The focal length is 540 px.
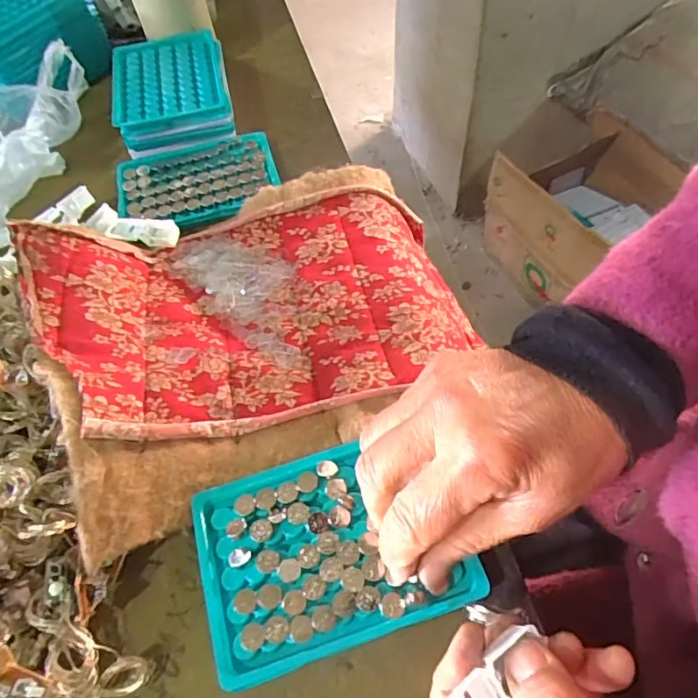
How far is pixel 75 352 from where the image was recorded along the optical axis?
32.3cm

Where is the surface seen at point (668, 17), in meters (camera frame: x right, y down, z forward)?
(0.605, -0.627, 1.013)

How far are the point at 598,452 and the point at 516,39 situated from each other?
3.682 ft

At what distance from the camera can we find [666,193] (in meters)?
1.096

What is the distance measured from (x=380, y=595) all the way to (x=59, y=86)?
0.511 m

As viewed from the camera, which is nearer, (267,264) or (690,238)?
(690,238)

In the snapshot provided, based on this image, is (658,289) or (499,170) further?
(499,170)

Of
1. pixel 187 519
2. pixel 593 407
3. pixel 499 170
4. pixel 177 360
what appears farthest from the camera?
pixel 499 170

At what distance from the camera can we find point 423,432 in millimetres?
225

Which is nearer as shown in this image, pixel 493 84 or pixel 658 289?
pixel 658 289

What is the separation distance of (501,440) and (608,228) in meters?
1.153

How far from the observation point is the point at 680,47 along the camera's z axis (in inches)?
36.89

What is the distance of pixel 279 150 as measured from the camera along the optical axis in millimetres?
490

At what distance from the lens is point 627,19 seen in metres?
1.111

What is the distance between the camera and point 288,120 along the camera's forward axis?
0.512m

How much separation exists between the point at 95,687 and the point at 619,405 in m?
0.270

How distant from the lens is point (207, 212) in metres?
0.432

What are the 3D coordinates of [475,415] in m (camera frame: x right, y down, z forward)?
(0.050, 0.026, 0.210)

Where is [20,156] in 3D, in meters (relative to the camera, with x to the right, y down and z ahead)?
(-0.263, -0.154, 0.429)

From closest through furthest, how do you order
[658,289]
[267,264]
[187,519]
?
[658,289] → [187,519] → [267,264]

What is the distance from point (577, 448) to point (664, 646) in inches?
6.94

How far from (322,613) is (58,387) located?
18.5cm

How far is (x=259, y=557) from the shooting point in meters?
0.270
